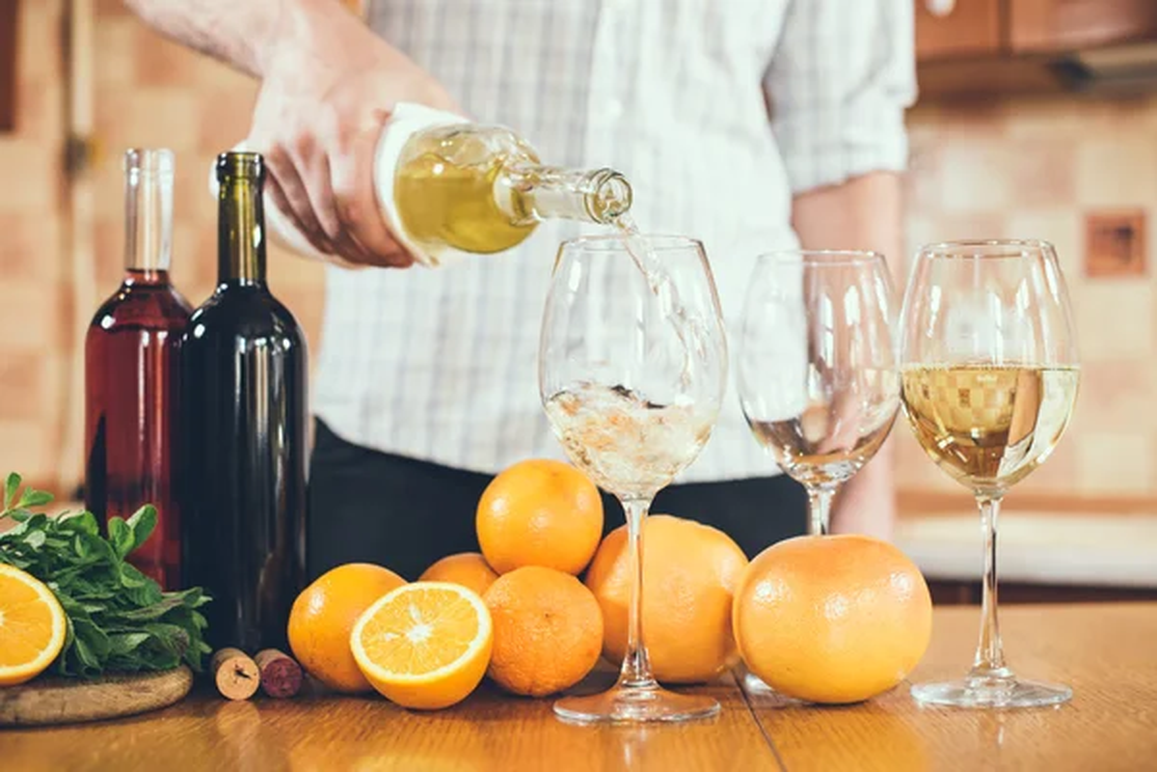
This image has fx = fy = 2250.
deeper object, the halved orange at pixel <425, 643> vs the point at <375, 363> ... the point at <375, 363>
straight-line distance the halved orange at pixel <425, 643> to the point at <375, 363> ... 63 cm
the dark red wine bottle at pixel <243, 431> distance from lens ... 131 cm
range to the point at <373, 583> ... 130 cm
